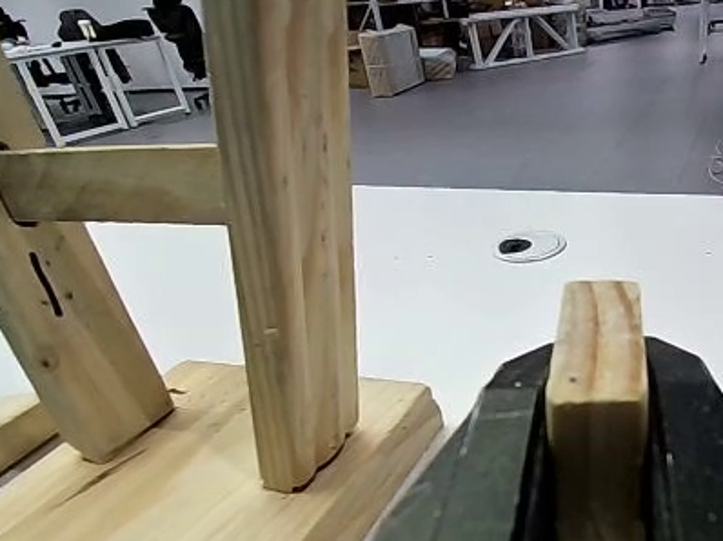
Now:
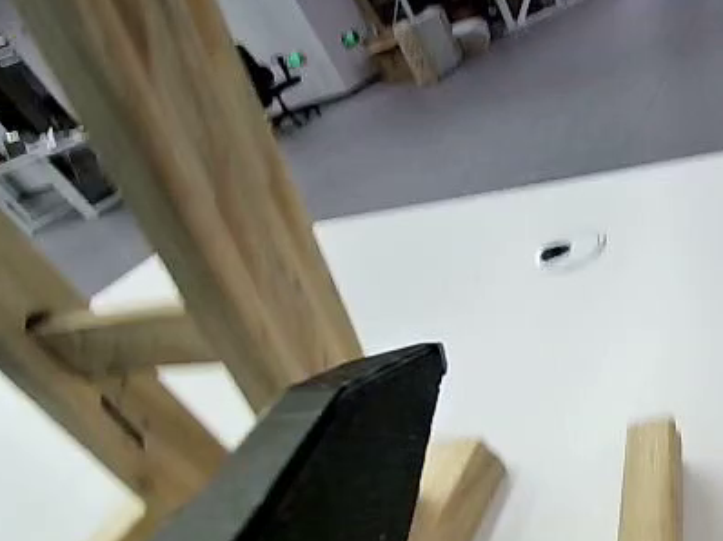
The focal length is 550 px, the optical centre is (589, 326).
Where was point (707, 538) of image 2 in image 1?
hidden
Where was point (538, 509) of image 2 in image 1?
hidden
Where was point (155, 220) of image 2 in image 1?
moved
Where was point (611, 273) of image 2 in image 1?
[567, 273]
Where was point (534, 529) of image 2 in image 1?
hidden
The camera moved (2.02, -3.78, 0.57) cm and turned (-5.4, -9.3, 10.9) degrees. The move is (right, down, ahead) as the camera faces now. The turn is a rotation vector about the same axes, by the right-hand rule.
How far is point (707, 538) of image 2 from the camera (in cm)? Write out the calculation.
Match in image 1: hidden, so can't triangulate
Depth ≈ 20.5 cm
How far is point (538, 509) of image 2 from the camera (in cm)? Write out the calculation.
Match in image 1: hidden, so can't triangulate
Depth ≈ 24.0 cm
